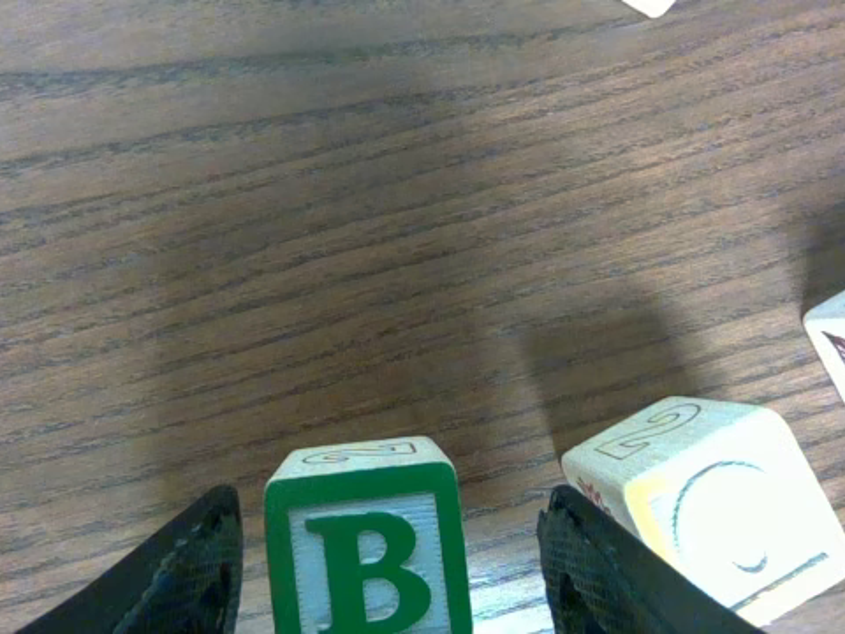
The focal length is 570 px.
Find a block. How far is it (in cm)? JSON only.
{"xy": [367, 543], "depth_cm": 8.6}
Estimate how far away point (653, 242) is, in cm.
12.4
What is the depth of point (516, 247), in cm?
12.2
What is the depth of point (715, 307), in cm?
12.3
